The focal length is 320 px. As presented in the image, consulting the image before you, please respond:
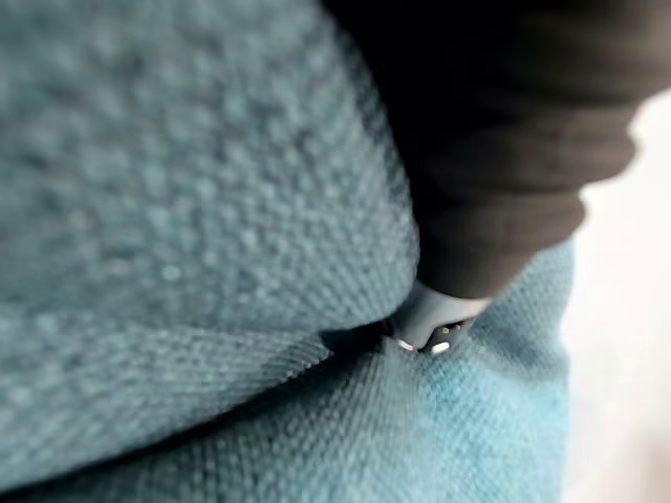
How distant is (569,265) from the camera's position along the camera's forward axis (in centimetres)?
9.8

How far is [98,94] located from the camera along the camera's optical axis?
0.037 meters

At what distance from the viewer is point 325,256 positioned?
0.199 feet

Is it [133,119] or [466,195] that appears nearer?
[133,119]

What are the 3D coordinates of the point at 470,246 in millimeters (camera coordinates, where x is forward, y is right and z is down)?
(68, 27, -3)

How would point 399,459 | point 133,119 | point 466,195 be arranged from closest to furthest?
point 133,119 < point 466,195 < point 399,459

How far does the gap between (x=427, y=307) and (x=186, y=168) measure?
2.53 inches

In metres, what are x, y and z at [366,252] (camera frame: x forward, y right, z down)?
(0.066, 0.005, -0.002)

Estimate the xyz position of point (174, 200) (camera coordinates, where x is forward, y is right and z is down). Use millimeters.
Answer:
(44, -23, -8)

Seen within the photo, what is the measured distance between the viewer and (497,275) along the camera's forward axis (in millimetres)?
74

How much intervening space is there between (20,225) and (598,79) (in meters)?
0.076

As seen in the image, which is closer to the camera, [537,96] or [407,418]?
[537,96]

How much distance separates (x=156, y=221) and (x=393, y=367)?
7.0 centimetres

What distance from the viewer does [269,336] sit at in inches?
2.79

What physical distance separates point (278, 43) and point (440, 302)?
6.5 cm

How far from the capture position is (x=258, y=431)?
67 millimetres

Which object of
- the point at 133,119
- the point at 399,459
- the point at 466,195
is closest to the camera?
the point at 133,119

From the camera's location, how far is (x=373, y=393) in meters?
0.082

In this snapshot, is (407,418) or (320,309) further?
(407,418)

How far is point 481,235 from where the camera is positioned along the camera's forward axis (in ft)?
0.213

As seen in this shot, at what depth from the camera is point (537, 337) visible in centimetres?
10.7

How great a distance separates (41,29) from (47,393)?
4.6cm

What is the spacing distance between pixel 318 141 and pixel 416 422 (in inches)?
3.13
